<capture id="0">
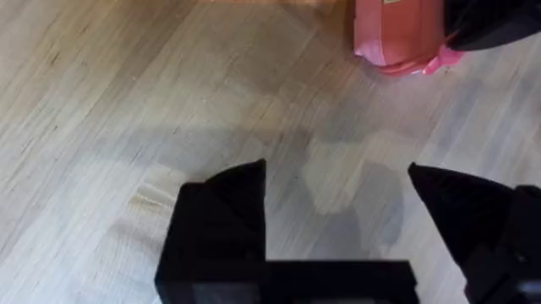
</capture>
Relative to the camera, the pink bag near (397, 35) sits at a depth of 22.4 centimeters.
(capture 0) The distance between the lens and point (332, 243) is 25.0 centimeters.
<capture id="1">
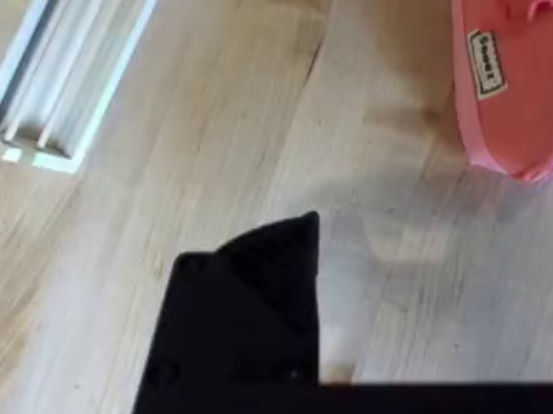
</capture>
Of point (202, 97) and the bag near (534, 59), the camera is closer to the bag near (534, 59).
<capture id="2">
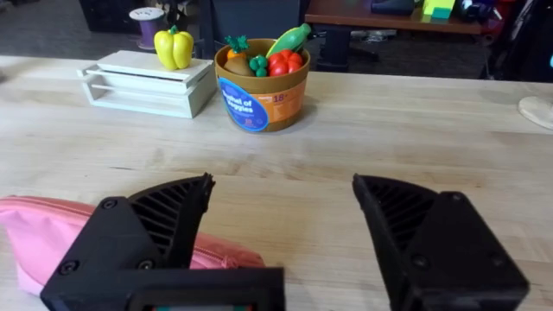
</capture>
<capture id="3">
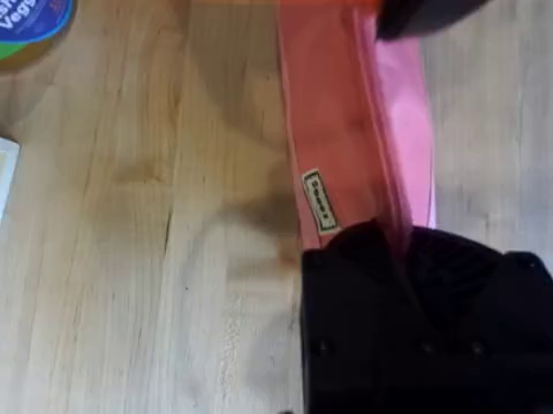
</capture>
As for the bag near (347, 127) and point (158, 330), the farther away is point (158, 330).
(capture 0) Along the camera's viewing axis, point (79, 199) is 22.0 centimeters out.
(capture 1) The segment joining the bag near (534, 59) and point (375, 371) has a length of 19.5 centimeters.
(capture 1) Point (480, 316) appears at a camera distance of 29.4 centimeters.
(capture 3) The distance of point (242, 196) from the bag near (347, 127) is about 10.9 centimeters.
